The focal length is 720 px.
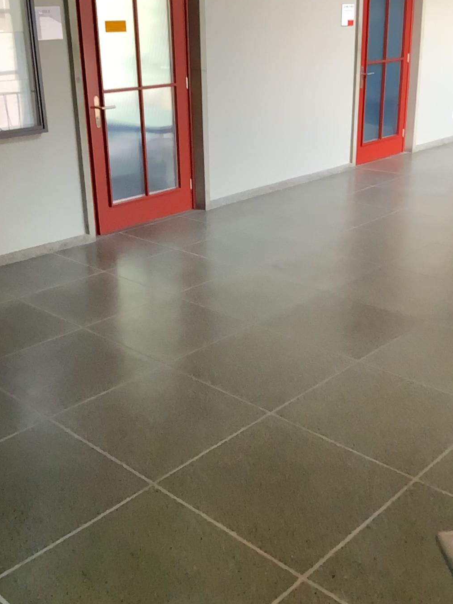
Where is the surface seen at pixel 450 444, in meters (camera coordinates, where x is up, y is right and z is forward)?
(-0.55, 0.87, 2.84)

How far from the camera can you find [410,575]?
220cm

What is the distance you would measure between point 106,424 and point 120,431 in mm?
83

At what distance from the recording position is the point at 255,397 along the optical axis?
3.24 m

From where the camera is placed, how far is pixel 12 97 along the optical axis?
189 inches

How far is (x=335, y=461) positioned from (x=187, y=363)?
3.42 ft

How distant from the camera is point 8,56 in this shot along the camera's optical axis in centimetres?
471

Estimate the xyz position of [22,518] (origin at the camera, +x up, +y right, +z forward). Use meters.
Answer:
(-0.74, -0.70, 2.47)

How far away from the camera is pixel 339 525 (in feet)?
7.96

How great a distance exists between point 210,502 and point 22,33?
358cm

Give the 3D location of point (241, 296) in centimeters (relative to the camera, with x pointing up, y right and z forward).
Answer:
(4, 9, 439)

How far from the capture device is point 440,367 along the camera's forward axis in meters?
3.48

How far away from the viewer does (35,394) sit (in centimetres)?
328

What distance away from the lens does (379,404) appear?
10.4 ft

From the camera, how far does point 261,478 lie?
2.67 meters

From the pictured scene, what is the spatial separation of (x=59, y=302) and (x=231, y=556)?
7.85ft
